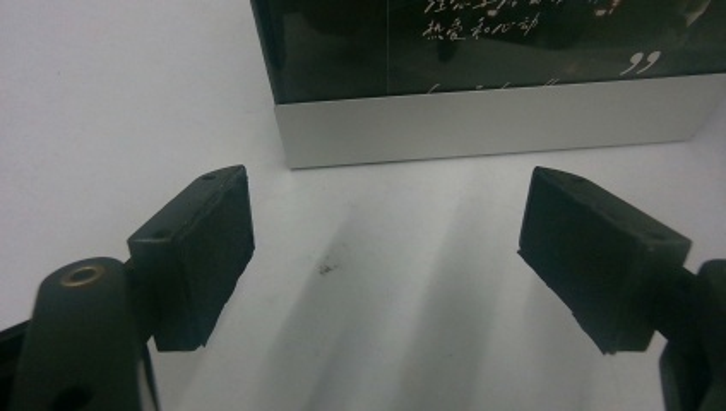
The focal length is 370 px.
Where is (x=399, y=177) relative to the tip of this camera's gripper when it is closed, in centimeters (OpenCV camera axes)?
(0.9, -0.6, 3.7)

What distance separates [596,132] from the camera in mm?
142

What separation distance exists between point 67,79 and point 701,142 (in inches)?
11.02

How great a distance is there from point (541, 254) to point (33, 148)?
0.650 ft

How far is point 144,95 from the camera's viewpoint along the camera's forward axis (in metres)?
0.169

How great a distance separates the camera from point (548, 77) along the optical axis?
4.82 inches

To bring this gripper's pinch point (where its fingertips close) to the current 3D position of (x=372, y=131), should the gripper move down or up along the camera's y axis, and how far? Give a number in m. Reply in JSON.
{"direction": "up", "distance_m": 0.022}

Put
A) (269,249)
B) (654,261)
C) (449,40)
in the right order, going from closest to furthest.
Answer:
(654,261) < (449,40) < (269,249)

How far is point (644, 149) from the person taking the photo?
14.8cm

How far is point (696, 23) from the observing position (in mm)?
112

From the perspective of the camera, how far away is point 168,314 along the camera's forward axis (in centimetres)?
6.9

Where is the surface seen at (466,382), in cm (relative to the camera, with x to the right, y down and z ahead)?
(3.1, 5.3, 11.0)

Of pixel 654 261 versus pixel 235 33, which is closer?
pixel 654 261

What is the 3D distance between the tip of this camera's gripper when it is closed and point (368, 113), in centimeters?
3.4

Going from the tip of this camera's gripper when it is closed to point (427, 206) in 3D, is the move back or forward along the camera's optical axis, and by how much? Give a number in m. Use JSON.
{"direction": "forward", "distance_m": 0.031}

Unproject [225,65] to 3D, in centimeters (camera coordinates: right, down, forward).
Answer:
(-6.6, -6.7, 17.6)

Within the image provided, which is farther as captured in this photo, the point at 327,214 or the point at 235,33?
the point at 235,33

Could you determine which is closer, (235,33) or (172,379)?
(172,379)

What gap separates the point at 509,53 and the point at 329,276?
0.092 metres

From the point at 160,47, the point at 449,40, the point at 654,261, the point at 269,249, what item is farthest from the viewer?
the point at 160,47

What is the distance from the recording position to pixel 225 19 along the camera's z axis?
0.631 feet

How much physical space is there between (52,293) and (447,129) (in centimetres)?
11.9

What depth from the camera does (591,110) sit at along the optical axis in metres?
0.134

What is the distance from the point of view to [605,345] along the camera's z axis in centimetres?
7.1

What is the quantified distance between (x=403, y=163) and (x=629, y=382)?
0.101 metres

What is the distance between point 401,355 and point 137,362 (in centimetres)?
8.0

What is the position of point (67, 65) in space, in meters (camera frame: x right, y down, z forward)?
(-0.144, -0.068, 0.179)
